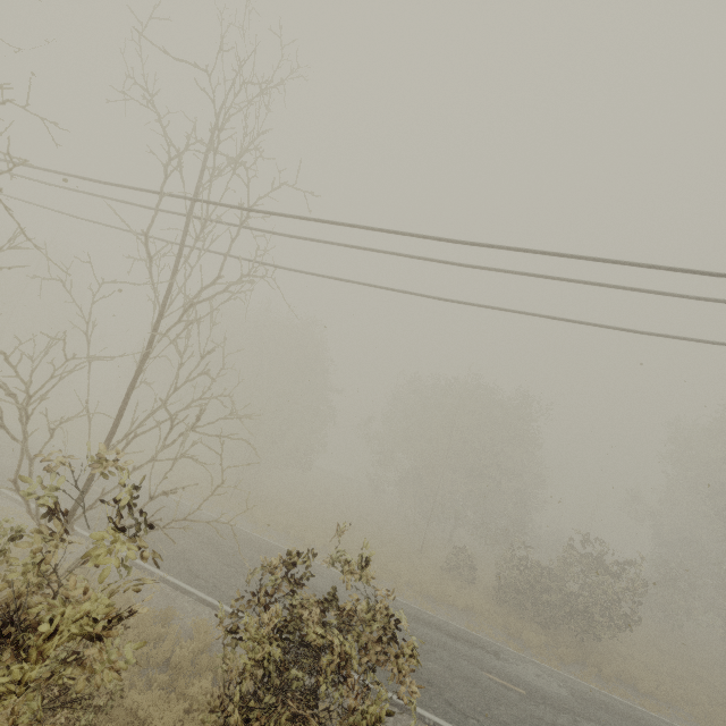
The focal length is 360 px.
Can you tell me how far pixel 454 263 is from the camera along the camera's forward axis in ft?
24.2

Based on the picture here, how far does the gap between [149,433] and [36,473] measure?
63.1 feet

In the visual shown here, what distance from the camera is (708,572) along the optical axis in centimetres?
2842

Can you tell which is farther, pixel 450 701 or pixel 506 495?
pixel 506 495

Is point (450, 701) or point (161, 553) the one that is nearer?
point (450, 701)

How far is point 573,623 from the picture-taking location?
18750mm

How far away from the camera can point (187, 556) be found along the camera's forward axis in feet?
48.7

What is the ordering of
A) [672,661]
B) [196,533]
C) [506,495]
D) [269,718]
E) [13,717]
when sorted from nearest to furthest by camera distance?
[13,717] → [269,718] → [196,533] → [672,661] → [506,495]

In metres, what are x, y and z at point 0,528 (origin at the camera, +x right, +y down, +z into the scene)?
(-4.09, 1.86, 4.10)

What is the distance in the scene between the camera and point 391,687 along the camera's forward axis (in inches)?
435

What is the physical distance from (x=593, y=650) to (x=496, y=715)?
12599 mm

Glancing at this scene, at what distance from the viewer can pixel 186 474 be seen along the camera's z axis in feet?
90.8

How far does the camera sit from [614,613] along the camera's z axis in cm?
1803

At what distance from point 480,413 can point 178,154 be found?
29258 mm

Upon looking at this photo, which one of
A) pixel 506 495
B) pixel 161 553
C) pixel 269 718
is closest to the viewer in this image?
pixel 269 718

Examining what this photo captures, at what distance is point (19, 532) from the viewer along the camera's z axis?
400 cm

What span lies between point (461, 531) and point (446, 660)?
31.3 meters

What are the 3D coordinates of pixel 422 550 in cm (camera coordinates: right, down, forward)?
(464, 1463, 2830)

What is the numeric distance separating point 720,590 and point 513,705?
25197 mm

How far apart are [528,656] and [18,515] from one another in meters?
22.3

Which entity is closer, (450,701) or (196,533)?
(450,701)
